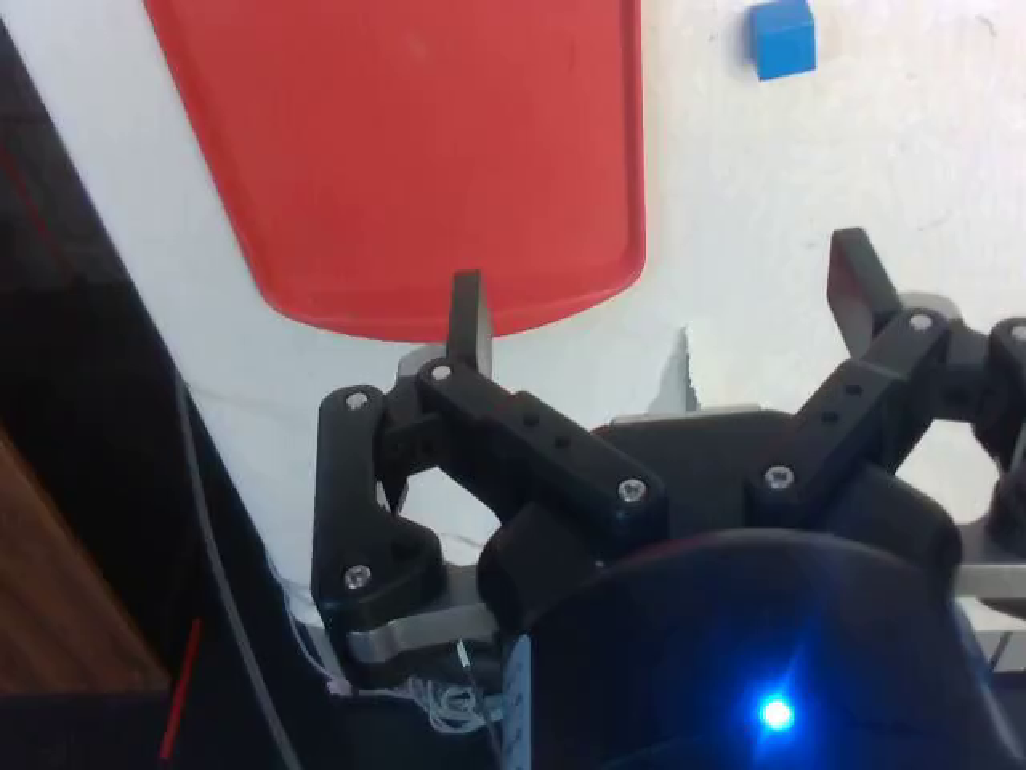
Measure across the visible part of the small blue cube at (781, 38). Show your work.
True span ≈ 3.1 cm
Endpoints: (752, 42), (814, 35)
Span in the image = √((814 − 752)² + (42 − 35)²) = 62 px
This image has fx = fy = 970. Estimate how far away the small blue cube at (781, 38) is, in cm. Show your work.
Distance = focal length × true span / span in the image = 970 × 3.1 / 62 = 48.5 cm
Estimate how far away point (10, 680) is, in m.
1.169
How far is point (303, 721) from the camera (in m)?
1.204
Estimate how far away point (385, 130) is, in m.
0.578
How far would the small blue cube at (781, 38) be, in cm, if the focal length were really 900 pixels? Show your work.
Distance = focal length × true span / span in the image = 900 × 3.1 / 62 = 45.0 cm
